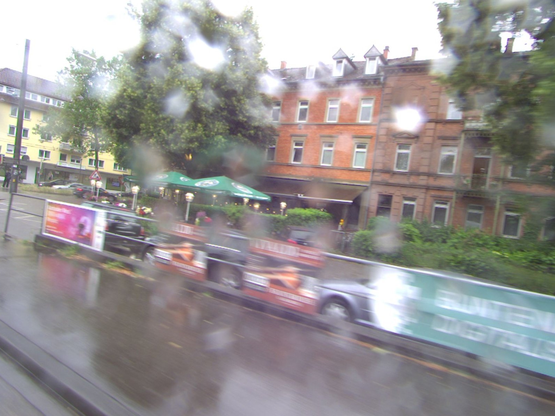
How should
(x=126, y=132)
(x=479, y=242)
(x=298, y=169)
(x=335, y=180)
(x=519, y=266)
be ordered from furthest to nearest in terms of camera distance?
(x=298, y=169), (x=335, y=180), (x=126, y=132), (x=479, y=242), (x=519, y=266)

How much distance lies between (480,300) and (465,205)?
850 inches

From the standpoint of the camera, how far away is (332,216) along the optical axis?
81.2ft

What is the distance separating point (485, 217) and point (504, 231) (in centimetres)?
134

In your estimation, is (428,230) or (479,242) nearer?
(479,242)

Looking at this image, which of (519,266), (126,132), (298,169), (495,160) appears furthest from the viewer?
(298,169)

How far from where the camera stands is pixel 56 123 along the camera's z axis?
37717 millimetres

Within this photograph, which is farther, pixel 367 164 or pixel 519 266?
pixel 367 164

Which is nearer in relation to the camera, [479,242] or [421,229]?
[479,242]

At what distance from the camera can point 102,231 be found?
704cm

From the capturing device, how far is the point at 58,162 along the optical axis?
56.7 m

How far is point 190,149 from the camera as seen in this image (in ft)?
76.8

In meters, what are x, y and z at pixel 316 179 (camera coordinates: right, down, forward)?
(3.21, -2.26, 27.96)

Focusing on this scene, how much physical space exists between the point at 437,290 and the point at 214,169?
31.9 metres

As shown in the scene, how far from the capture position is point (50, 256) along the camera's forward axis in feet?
22.6

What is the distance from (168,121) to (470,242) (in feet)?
65.4

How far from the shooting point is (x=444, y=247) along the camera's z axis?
2046 cm

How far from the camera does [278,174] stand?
30158 millimetres

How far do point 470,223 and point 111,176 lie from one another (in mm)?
59503

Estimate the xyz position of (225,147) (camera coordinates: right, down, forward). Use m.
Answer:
(-3.57, -4.01, 24.01)

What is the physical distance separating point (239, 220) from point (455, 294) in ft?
41.4

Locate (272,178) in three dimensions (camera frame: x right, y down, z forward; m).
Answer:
(-0.44, -2.54, 30.32)

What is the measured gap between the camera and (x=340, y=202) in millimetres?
23571
